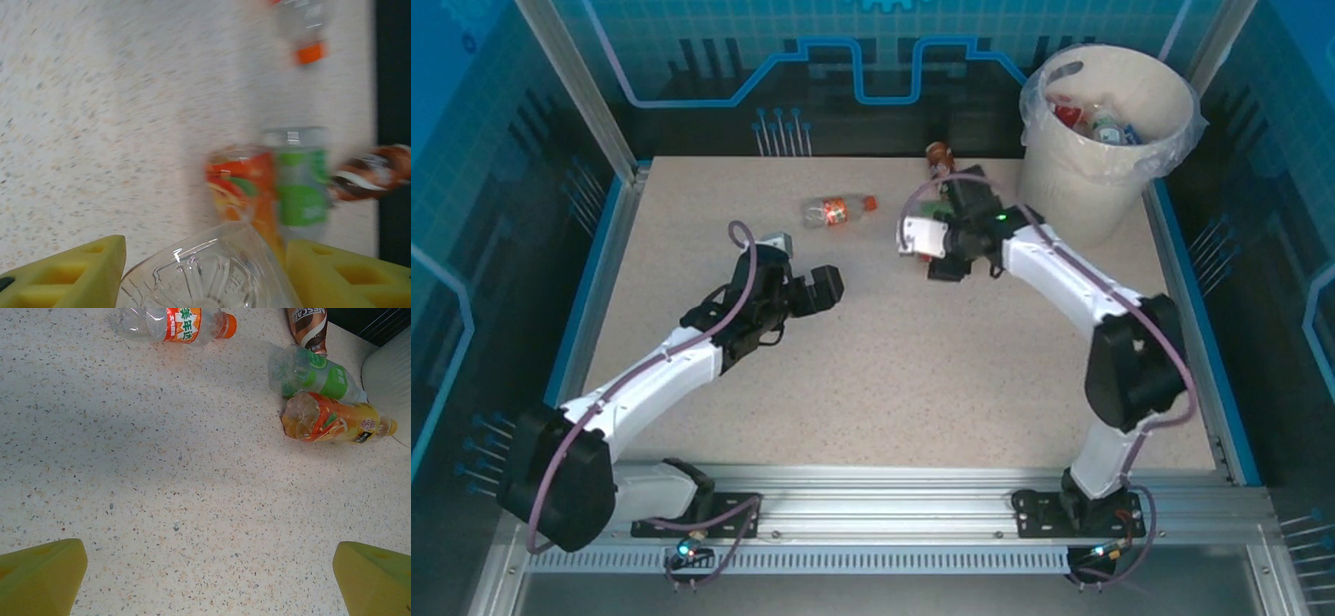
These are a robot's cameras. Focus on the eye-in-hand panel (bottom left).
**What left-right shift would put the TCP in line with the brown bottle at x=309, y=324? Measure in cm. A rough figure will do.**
16 centimeters to the right

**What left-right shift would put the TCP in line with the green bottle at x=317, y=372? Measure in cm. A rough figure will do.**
14 centimeters to the right

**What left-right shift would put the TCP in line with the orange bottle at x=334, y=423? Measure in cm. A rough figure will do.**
15 centimeters to the right

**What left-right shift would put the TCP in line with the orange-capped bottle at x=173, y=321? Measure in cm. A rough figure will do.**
4 centimeters to the left

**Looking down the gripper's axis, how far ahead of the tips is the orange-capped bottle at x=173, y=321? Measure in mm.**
236 millimeters

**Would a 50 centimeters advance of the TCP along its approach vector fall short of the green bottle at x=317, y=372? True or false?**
False

